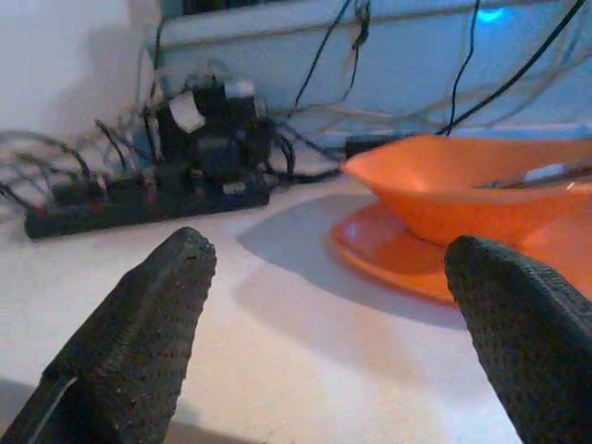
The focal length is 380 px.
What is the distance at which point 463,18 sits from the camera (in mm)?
501

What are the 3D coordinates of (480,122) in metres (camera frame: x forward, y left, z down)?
(0.561, -0.271, -0.147)

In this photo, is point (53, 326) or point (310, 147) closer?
point (53, 326)

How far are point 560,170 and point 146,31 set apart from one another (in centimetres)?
67.8

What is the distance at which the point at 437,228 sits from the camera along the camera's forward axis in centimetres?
25.6

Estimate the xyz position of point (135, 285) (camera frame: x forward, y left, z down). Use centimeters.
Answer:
(7.2, 3.2, 1.2)

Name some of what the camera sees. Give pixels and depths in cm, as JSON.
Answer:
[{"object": "black power strip", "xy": [139, 204], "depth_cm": 39.0}]

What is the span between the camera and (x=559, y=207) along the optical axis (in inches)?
8.67

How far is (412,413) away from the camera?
0.154 meters

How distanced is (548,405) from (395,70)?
568mm

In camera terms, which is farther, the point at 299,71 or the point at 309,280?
the point at 299,71

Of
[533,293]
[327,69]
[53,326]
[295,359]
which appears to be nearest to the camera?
[533,293]

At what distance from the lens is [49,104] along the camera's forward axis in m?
0.504

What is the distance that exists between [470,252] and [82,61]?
24.95 inches

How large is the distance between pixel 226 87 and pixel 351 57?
19.7cm

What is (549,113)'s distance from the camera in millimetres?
529

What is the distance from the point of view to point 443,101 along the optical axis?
552 millimetres

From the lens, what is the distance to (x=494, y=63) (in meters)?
0.512
